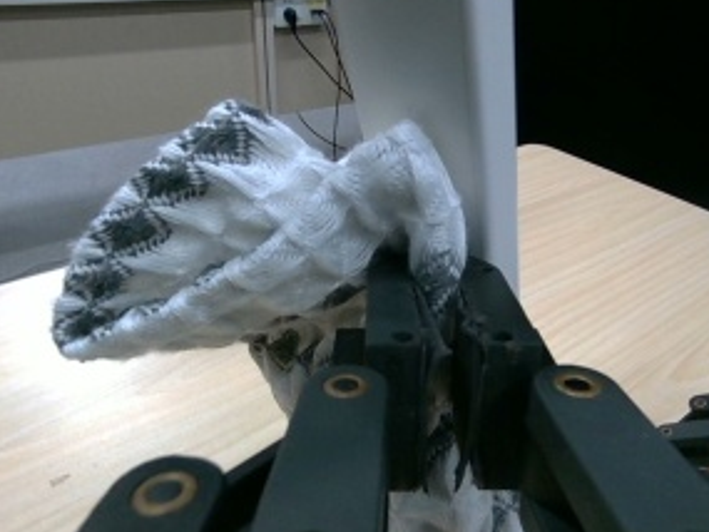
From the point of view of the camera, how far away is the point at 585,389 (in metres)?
0.07

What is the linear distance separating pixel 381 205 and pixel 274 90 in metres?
1.69

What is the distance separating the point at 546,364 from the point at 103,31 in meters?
1.56

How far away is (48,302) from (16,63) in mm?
1182

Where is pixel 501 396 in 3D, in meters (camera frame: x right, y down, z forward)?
(0.022, 0.019, 0.078)

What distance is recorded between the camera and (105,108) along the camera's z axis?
1.46 m

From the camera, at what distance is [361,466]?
0.06 meters

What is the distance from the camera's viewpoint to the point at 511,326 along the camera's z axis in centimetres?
8.1

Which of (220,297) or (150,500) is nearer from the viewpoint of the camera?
(150,500)

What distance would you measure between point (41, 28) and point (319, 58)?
747 mm

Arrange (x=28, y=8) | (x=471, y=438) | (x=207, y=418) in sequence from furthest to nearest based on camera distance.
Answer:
(x=28, y=8) > (x=207, y=418) > (x=471, y=438)

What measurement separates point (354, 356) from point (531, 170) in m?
0.60

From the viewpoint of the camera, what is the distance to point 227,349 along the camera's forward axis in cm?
36.2

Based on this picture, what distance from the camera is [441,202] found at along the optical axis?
0.09 metres

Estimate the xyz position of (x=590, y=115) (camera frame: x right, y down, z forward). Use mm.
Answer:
(572, -364, 1266)

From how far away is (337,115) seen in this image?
211.8 cm

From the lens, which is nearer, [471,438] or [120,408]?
[471,438]

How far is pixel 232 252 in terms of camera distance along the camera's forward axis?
0.10m

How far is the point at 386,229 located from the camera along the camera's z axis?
0.10 m

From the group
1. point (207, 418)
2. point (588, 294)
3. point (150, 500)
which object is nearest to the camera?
point (150, 500)

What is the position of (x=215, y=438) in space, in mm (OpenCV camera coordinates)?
(-76, 95, 302)

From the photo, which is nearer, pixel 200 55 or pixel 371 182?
pixel 371 182

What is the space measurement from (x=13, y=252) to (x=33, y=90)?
0.53 metres
